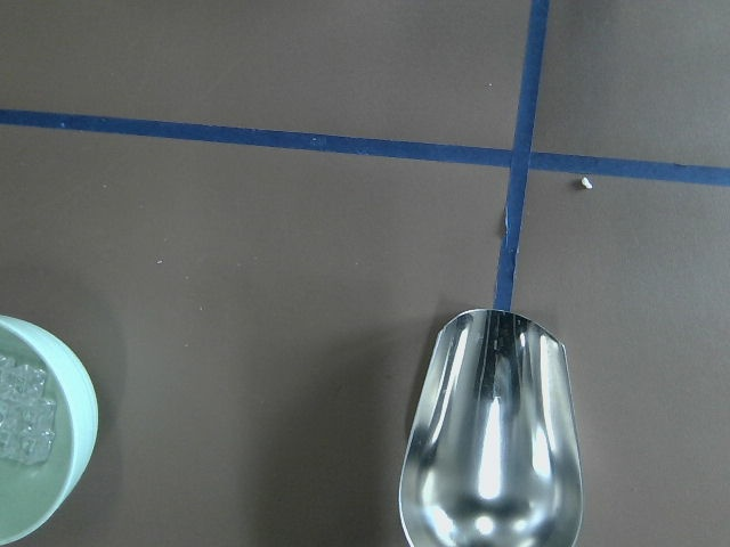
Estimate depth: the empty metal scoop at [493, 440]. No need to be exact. ~30 centimetres.
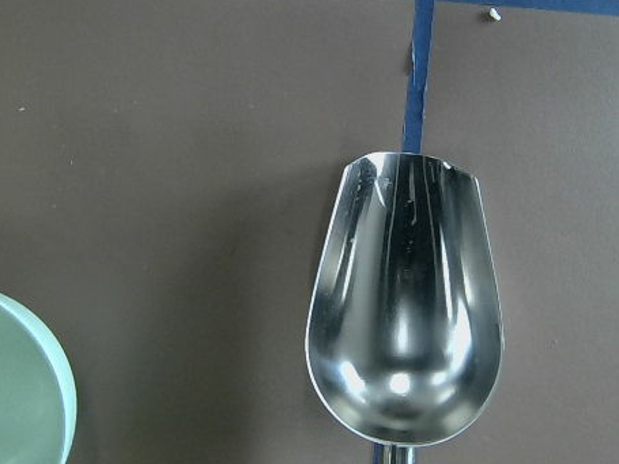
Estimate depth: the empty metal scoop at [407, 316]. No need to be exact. ~32 centimetres.
